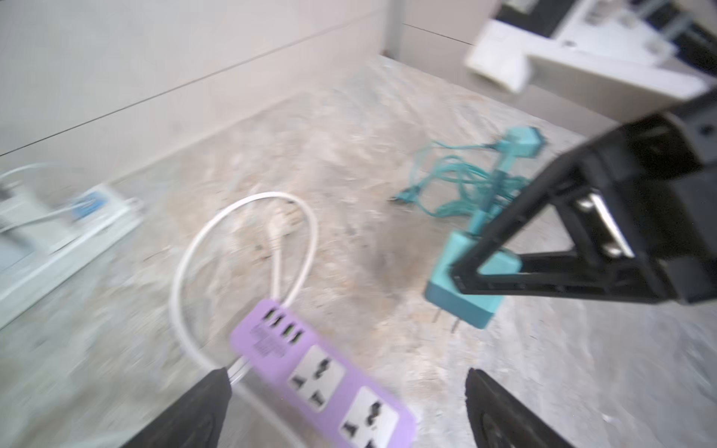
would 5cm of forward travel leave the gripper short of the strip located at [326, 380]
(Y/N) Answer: Y
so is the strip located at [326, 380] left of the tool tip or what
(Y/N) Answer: Y
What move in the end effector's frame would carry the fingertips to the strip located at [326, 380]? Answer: left 1.4cm, then down 9.5cm, then forward 7.0cm
